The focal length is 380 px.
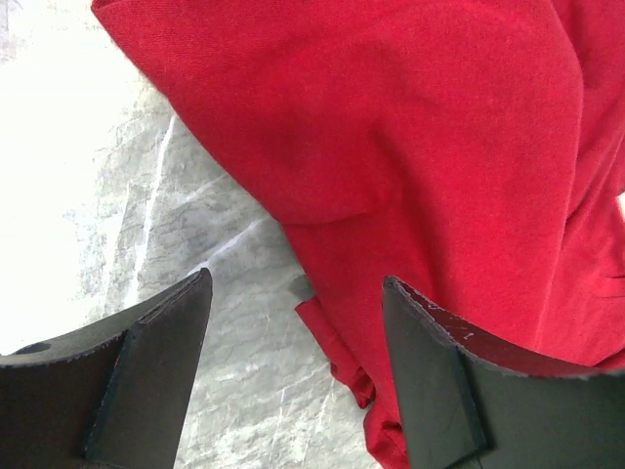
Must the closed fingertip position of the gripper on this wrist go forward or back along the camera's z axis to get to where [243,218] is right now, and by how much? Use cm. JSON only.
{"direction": "forward", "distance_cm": 3.6}

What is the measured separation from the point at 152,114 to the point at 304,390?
0.559 ft

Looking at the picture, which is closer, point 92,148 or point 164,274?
point 92,148

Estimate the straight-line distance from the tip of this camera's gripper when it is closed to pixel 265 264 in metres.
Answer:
0.05

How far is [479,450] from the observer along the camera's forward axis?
67 mm

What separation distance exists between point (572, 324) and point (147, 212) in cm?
34.4

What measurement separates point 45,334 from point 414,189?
17.8cm

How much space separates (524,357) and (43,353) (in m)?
0.09

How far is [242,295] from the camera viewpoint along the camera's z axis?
0.642 feet

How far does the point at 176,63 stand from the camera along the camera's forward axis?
0.15 meters

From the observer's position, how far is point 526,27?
174 millimetres

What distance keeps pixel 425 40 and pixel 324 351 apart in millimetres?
163

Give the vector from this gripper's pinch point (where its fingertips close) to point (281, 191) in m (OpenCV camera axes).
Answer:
(-0.008, -0.038, 0.027)

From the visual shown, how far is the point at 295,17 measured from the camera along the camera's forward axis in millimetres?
160

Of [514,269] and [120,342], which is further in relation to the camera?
[514,269]

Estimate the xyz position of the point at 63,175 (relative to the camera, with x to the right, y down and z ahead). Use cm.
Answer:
(-9.8, -2.5, 15.1)

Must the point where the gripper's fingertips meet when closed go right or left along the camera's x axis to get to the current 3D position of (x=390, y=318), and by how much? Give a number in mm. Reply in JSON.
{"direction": "right", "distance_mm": 34}

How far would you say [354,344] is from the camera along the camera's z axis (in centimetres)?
20.2

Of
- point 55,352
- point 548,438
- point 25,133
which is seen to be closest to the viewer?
point 548,438

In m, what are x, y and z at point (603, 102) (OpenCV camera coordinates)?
(0.175, -0.081, 0.227)

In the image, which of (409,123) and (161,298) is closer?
(161,298)

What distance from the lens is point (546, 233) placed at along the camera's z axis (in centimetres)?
19.5

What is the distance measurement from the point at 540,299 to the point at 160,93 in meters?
0.21

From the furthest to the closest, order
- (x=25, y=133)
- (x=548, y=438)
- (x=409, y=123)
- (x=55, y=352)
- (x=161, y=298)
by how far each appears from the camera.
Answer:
1. (x=409, y=123)
2. (x=25, y=133)
3. (x=161, y=298)
4. (x=55, y=352)
5. (x=548, y=438)

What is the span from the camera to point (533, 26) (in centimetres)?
17.5

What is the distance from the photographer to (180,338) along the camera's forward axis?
4.52 inches

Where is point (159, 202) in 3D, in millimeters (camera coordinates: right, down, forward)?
(-67, -15, 168)
